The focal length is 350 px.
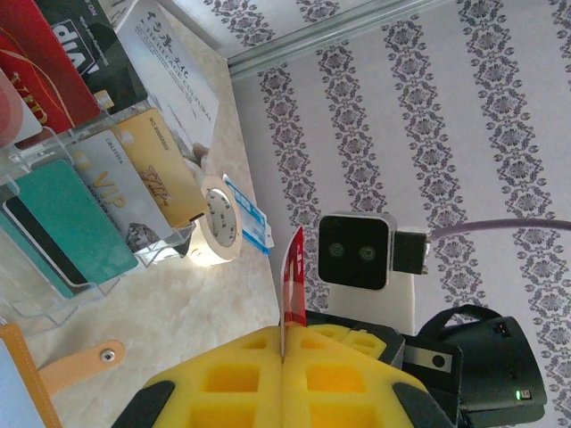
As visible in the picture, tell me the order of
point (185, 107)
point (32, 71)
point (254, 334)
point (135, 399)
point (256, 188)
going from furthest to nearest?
point (256, 188) > point (185, 107) > point (32, 71) > point (254, 334) > point (135, 399)

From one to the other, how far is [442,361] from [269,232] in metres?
0.54

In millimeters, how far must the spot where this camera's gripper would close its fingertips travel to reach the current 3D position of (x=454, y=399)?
130

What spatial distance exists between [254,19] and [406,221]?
0.47 metres

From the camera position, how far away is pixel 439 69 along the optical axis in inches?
25.38

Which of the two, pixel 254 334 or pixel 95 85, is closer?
pixel 254 334

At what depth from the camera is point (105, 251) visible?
0.24m

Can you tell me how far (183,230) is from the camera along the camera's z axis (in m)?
0.27

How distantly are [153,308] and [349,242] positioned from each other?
9.65 inches

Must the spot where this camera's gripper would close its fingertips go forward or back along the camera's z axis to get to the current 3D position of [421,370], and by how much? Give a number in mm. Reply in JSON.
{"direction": "forward", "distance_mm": 93}

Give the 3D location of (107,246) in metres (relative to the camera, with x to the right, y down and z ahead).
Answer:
(-0.117, 0.020, 0.238)

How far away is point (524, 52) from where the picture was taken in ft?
1.97

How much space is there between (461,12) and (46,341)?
775 mm

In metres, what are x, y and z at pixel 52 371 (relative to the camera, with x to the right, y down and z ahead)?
(-0.158, 0.107, 0.241)

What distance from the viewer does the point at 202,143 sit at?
0.45m

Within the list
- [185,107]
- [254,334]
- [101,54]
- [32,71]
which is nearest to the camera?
[254,334]

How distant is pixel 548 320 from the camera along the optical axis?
23.46 inches

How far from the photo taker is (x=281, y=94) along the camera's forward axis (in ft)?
2.45

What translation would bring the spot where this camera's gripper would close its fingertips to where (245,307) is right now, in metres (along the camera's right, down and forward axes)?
(-0.054, 0.107, 0.458)

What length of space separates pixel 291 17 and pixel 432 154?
1.211ft

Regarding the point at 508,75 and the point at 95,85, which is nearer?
the point at 95,85

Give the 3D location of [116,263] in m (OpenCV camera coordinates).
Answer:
(-0.114, 0.033, 0.244)

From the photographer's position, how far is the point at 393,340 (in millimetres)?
166

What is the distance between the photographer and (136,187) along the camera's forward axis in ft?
0.80

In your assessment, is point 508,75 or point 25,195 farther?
point 508,75

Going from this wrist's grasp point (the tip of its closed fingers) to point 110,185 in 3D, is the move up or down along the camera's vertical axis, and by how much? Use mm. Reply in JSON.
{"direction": "up", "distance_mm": 55}

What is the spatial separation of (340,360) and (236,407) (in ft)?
0.08
